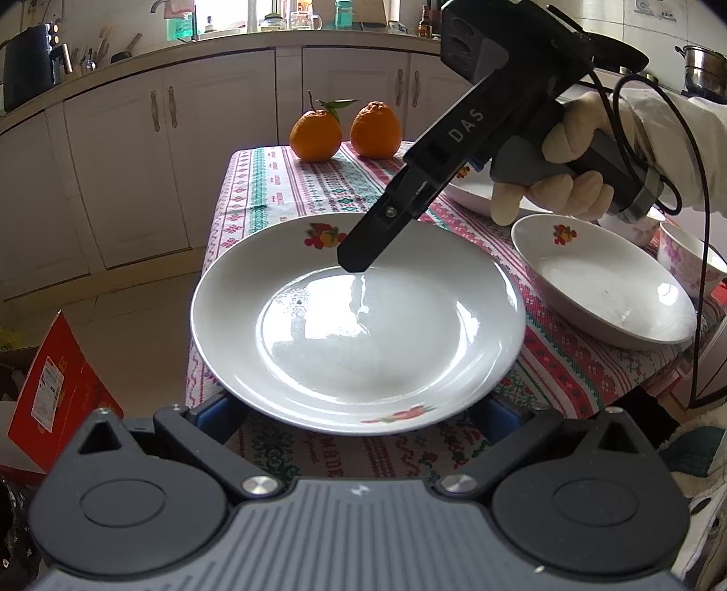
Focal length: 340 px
Input: Find the depth of the patterned tablecloth at column 281, row 190.
Output: 14.6 in.
Input: Find the depth of the white plate at column 363, row 328.
Output: 7.4 in.
Input: Find the depth of the deep white bowl at column 600, row 292.
Output: 9.0 in.
Input: Find the depth of pixel column 520, row 139.
Output: 6.5 in.
Input: Find the depth of pixel column 70, row 346.
Output: 19.8 in.
Input: Find the depth of pixel column 248, row 292.
Output: 7.7 in.
Input: Find the real distance, not the image one, between the white plate at column 363, row 328 and the patterned tablecloth at column 281, row 190.
Output: 9.9 in.
